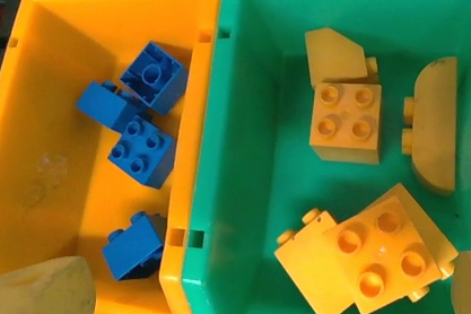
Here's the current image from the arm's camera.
<question>Without touching the camera, which way should the orange-yellow bin near <26, 164> be moved sideways so that it's centred horizontally in the frame?</question>
<answer>right</answer>
<question>Keeping the orange-yellow bin near <26, 164> where it is, which way must the green bin near <253, 175> be moved to reach it, right or left?</question>
<answer>left</answer>
